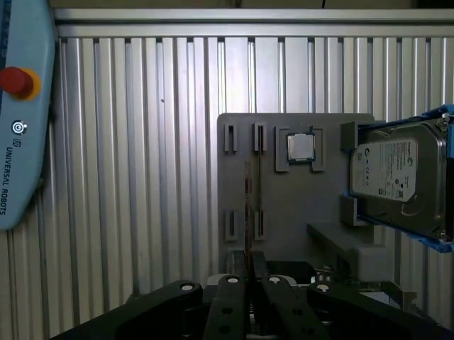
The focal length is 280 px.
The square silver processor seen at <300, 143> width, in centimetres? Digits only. 3.2
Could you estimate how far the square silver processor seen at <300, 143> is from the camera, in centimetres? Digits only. 34.9
